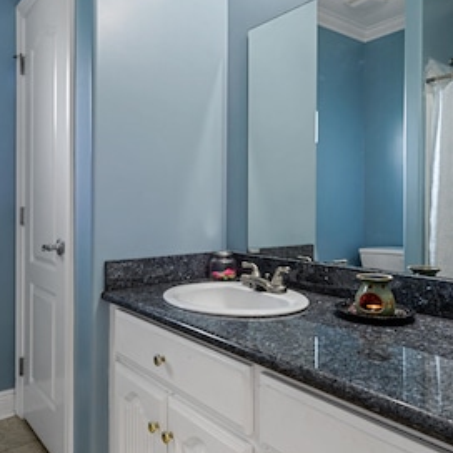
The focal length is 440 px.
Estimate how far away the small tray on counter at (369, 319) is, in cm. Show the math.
Edges: (334, 312), (415, 318)
Actual size ≈ 21.0 cm
Size in pixels = sqrt((415 - 334)^2 + (318 - 312)^2) = 81 px
Distance = focal length * actual size / size in pixels = 440 * 21.0 / 81 = 114.1 cm
